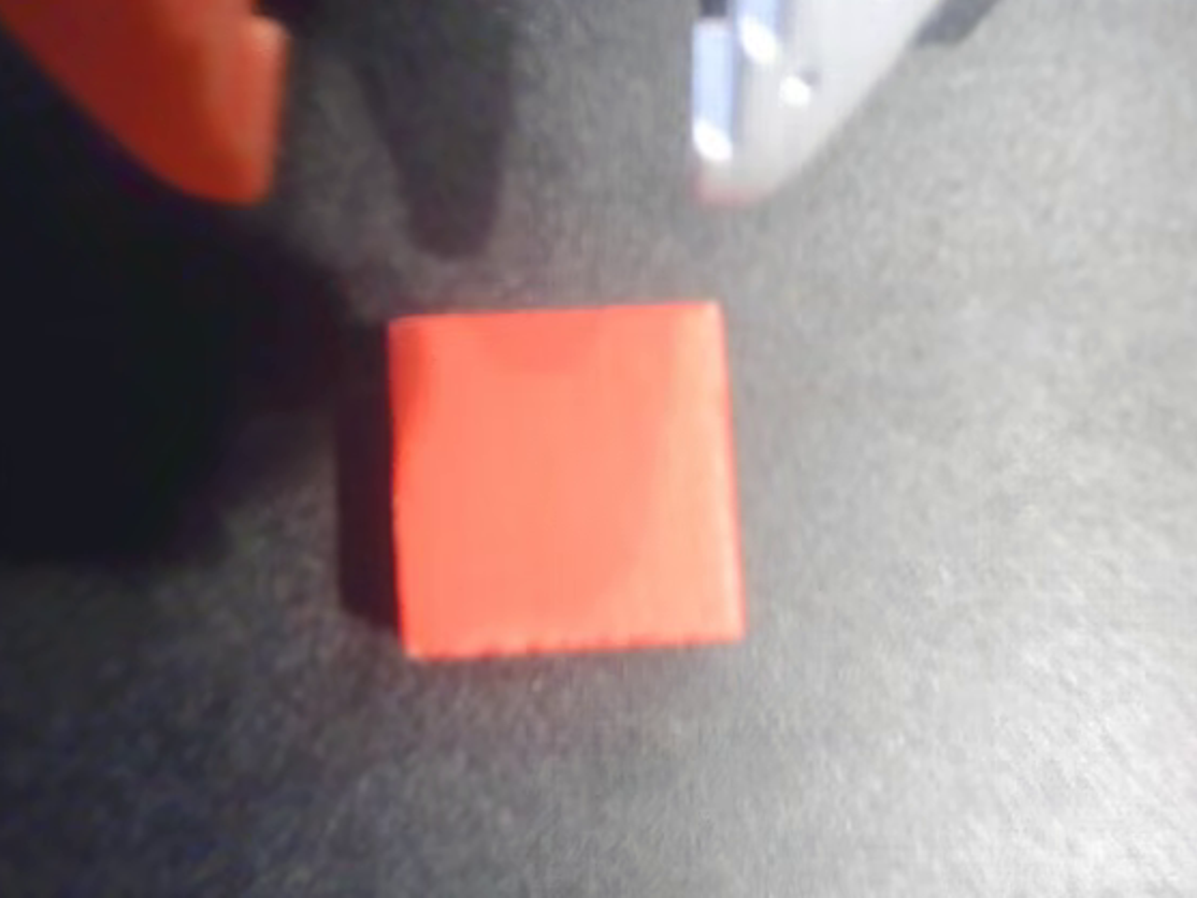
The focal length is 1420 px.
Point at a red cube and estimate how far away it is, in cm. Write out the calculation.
Pixel: (564, 482)
Opposite edges: (394, 489), (733, 473)
Apparent span = sqrt((733 - 394)^2 + (489 - 473)^2) = 339 px
Real span ≈ 3.1 cm
Depth = focal length * real span / apparent span = 1420 * 3.1 / 339 = 13.0 cm
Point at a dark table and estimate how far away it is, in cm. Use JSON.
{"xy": [1008, 727], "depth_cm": 15.8}
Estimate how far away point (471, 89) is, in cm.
16.7
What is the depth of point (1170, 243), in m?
0.17
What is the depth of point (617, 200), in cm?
16.6
